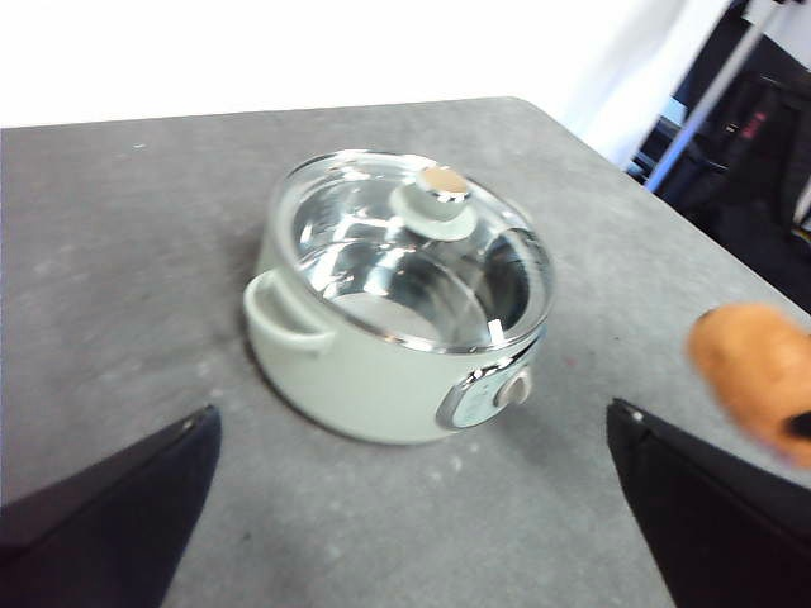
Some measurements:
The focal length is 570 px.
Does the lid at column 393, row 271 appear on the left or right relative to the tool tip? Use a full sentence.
To center on the lid at column 393, row 271, the arm must translate left.
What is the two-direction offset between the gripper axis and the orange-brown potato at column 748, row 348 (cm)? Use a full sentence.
The sideways and vertical offset from the gripper's axis to the orange-brown potato at column 748, row 348 is 17.8 centimeters to the right and 5.8 centimeters down.
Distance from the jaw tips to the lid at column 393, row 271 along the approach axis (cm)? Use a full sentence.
Along where the gripper points, the separation between its tips and the lid at column 393, row 271 is 43.2 centimeters.
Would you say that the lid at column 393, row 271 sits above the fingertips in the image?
Yes.
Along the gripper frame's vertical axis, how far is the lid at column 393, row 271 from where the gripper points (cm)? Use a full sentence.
The TCP, moving up or down in the end effector's frame to center on the lid at column 393, row 271, needs to go 9.7 centimeters down.
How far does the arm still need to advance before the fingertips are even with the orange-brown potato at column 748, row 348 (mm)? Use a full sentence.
Ignoring sideways offset, the orange-brown potato at column 748, row 348 is ahead of the fingertips along the approach axis by 166 millimeters.
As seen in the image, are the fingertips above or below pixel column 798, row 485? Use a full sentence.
The fingertips appear above pixel column 798, row 485 in the image.
